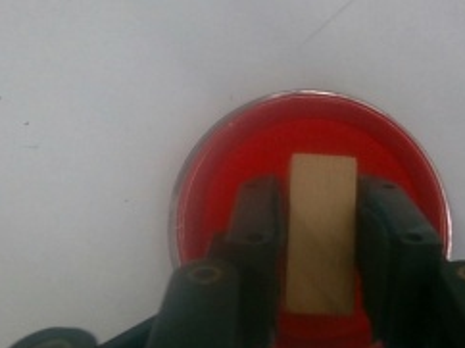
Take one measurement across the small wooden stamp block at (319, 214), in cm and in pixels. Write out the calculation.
Actual size ≈ 3.7 cm
Endpoints: (318, 314), (321, 155)
Apparent size = √((321 − 318)² + (314 − 155)²) = 159 px
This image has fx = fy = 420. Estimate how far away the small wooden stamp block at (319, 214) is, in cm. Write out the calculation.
Depth = focal length × actual size / apparent size = 420 × 3.7 / 159 = 9.8 cm
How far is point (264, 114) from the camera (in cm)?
11.9
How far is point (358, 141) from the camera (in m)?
0.124
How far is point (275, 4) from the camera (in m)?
0.141
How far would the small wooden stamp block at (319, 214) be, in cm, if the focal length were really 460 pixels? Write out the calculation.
Depth = focal length × actual size / apparent size = 460 × 3.7 / 159 = 10.7 cm
